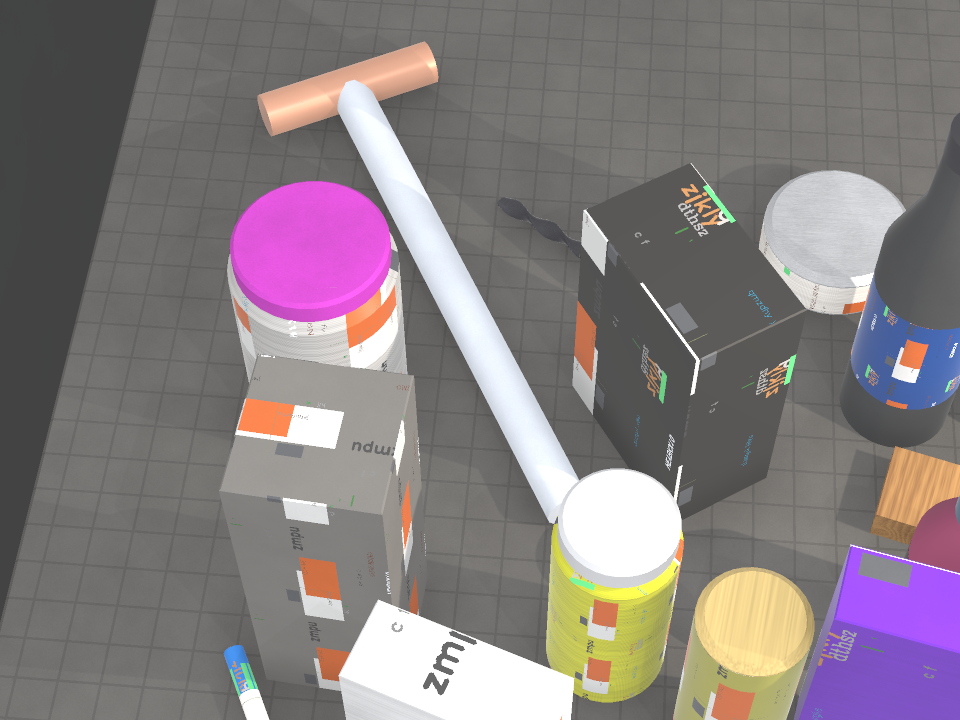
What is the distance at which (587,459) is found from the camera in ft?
3.339

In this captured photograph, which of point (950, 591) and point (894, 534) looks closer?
point (950, 591)

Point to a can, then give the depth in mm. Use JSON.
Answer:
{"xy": [745, 648], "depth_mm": 809}

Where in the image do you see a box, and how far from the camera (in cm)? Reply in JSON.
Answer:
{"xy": [683, 338], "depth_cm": 86.7}

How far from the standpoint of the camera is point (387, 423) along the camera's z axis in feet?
2.625

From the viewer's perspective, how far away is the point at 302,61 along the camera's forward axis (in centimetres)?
118.1

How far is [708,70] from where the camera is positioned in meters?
1.175

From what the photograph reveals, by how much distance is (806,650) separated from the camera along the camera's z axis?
0.812 m

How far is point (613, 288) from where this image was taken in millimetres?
918

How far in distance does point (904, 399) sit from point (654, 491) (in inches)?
7.98

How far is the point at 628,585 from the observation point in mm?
829

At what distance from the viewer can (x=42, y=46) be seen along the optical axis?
1.530m

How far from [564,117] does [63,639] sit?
44.4cm

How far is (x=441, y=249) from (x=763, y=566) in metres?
0.259

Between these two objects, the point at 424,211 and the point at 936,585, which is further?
the point at 424,211

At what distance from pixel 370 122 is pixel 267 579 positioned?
1.203ft

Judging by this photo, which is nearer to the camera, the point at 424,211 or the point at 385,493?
the point at 385,493

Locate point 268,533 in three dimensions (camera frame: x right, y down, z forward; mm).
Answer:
(-92, 76, 809)

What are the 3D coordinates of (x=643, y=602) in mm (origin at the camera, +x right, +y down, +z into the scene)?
(74, 110, 842)
